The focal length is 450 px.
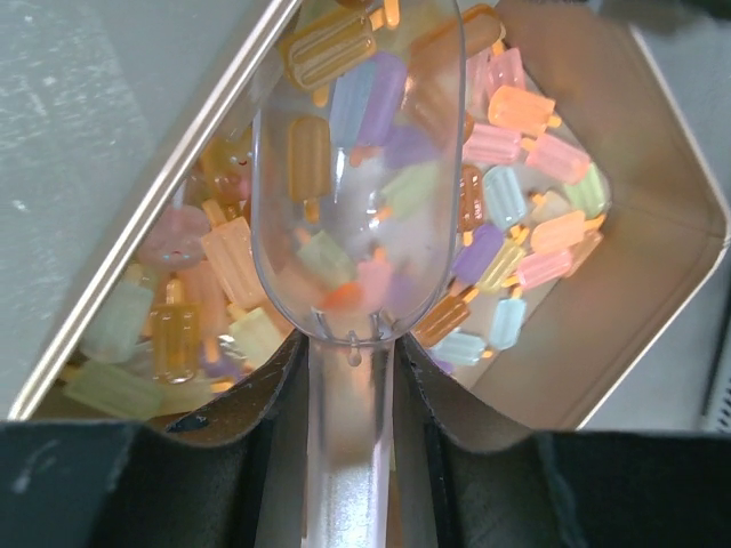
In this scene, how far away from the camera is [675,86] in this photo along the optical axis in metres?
0.204

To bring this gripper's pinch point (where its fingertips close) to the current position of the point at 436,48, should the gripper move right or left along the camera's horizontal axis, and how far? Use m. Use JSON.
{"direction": "right", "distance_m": 0.027}

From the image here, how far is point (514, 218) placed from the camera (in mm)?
198

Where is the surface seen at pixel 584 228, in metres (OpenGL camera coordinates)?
(0.106, 0.024, -0.216)

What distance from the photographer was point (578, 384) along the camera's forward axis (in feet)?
0.615

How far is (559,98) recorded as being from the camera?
0.590 ft

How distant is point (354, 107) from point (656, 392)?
1.001ft

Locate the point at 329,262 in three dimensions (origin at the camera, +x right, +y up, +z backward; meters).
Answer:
(-0.012, 0.005, -0.145)

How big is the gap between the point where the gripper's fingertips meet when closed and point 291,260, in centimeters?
3.3

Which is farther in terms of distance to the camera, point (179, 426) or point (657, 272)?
point (657, 272)

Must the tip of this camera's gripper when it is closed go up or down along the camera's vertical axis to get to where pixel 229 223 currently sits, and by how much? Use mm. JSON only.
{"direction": "up", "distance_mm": 39}

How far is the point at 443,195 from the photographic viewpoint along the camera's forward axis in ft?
0.491

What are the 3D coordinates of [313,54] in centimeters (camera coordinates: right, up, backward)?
(-1.6, 6.8, -13.5)

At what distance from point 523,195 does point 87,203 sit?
168 mm

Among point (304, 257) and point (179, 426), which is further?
point (304, 257)

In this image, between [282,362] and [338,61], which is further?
[338,61]

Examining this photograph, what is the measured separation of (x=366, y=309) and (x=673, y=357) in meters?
0.275

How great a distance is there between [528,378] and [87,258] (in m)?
0.186

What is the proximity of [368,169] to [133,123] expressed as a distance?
0.074 metres

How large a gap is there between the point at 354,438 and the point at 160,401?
89mm

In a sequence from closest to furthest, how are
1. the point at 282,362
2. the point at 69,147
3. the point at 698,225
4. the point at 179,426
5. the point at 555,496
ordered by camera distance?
the point at 555,496, the point at 179,426, the point at 282,362, the point at 69,147, the point at 698,225

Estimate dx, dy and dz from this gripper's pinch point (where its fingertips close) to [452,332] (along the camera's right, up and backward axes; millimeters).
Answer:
(45, -6, -64)

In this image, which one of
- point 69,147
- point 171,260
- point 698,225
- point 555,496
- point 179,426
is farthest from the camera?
point 698,225

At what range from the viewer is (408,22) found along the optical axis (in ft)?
0.454

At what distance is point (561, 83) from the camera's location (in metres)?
0.171

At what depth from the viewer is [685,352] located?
0.308 metres

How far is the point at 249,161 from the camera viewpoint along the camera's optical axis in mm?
150
